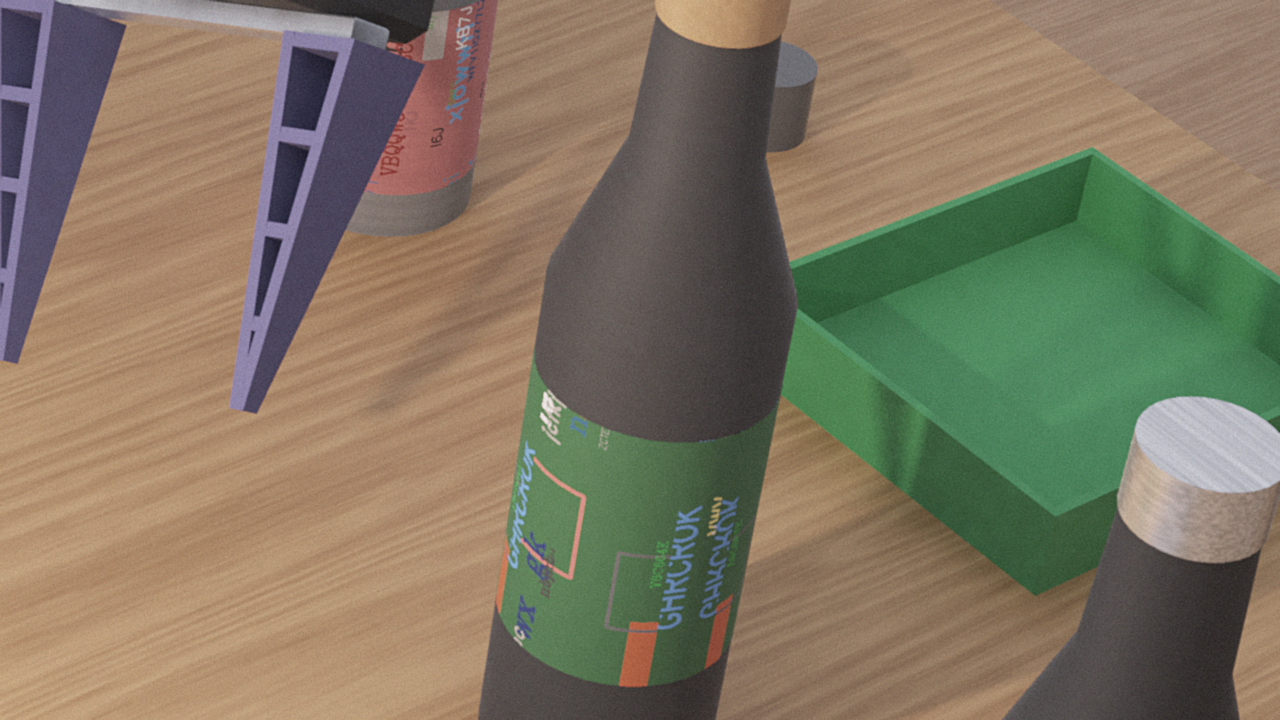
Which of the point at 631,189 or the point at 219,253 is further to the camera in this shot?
the point at 219,253

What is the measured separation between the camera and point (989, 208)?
122.3cm

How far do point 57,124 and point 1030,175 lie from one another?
35.9 centimetres

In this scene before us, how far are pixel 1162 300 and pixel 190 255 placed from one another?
0.293 meters

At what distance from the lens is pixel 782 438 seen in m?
1.151

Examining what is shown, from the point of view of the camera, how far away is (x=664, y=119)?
91.8cm

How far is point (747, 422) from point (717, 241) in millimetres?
50

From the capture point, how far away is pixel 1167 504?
2.526ft

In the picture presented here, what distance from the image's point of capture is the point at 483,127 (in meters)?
1.260

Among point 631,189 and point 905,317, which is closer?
point 631,189

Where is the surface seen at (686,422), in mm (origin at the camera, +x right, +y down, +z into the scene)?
(11, 15, 946)

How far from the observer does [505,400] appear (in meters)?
1.147

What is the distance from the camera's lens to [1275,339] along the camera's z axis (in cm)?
120.9

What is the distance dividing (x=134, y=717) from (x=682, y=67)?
0.233 metres

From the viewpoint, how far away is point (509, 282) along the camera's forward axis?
1.194m

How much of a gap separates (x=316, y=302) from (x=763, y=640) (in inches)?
7.18

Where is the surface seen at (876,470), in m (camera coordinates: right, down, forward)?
(0.067, 0.031, 1.145)

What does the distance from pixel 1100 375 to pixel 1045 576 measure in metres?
0.105

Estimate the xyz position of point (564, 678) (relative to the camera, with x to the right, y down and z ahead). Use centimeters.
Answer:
(-1.8, 7.8, 99.4)

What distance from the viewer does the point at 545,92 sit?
4.206 feet
